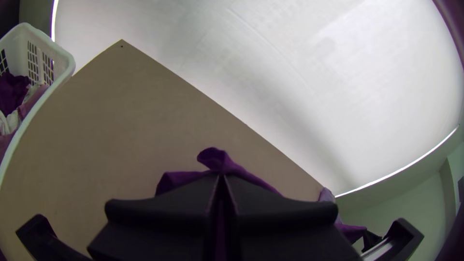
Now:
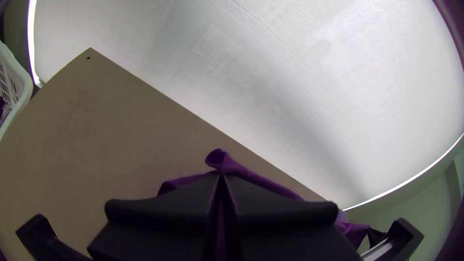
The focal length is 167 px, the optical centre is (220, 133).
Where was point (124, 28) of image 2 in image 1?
[150, 27]
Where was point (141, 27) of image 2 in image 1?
[163, 27]
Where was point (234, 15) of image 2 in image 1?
[228, 22]
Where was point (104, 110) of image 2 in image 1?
[137, 82]
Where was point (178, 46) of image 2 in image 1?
[189, 42]
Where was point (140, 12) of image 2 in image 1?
[163, 16]
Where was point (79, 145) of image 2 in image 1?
[120, 101]
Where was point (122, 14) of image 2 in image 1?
[149, 16]
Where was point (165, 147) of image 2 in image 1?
[178, 108]
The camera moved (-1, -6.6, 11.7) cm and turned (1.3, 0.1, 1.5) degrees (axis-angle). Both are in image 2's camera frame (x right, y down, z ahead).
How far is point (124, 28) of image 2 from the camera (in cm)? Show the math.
Same point in image 1: (150, 27)
Lens distortion: too large to triangulate
Depth: about 22.1 cm
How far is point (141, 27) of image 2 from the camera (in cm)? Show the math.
Same point in image 1: (163, 27)
Lens distortion: too large to triangulate
Depth: about 22.3 cm
